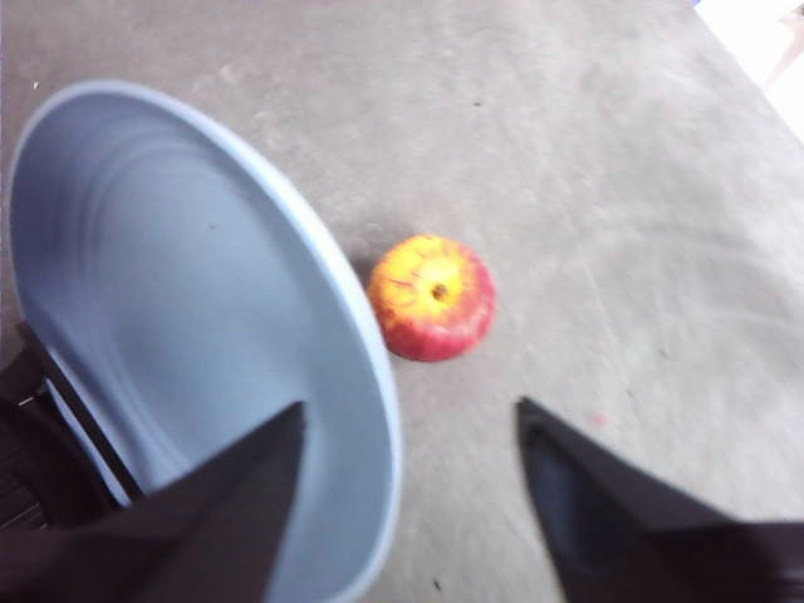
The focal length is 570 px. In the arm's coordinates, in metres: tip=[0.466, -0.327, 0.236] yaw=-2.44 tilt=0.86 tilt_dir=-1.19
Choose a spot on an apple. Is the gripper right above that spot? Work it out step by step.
Apple: at (431, 289)
Spot straight below the gripper: (312, 499)
Gap right in the picture ≈ 0.068 m
Gap up in the picture ≈ 0.122 m
Picture right, in the arm's axes = (cos(yaw), sin(yaw)) = (cos(-2.44), sin(-2.44)) = (-0.764, -0.645)
Picture up, in the arm's axes = (-sin(yaw), cos(yaw)) = (0.645, -0.764)
Move = gap right × picture right + gap up × picture up = 0.068 × (-0.764, -0.645) + 0.122 × (0.645, -0.764) = (0.027, -0.137) m
Target = tip + move = (0.466, -0.327) + (0.027, -0.137) = (0.493, -0.464) m
Length of the move = √(0.027² + (-0.137)²) = 0.140 m
Lined up (within 0.02 m)? 0.140 ≥ 0.02, so no
